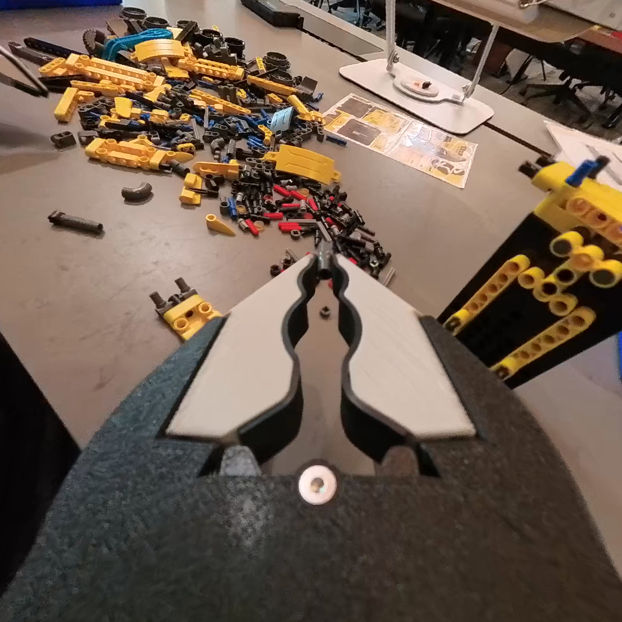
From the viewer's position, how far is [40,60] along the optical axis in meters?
0.319

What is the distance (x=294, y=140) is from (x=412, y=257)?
178mm

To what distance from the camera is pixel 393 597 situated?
4.3cm

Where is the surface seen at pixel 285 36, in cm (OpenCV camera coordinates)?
(-4.3, -48.3, 51.4)

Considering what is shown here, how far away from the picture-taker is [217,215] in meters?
0.244

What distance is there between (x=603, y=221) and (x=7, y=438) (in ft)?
1.053

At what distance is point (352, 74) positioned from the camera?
45.5 cm

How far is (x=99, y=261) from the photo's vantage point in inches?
8.02

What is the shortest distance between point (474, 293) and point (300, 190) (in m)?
0.178

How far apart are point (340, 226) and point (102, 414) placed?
196 millimetres

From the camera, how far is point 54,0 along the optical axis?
40.6cm

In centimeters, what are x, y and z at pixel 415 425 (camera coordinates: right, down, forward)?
(2.2, 2.4, 6.7)

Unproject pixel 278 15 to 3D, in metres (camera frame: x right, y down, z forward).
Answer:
(-0.057, -0.528, 0.519)

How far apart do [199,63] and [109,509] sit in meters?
0.458

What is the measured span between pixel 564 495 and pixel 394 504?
31 millimetres

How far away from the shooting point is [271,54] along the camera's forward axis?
42.0 cm

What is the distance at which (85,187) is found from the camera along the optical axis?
238 mm

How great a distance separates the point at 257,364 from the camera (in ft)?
0.268
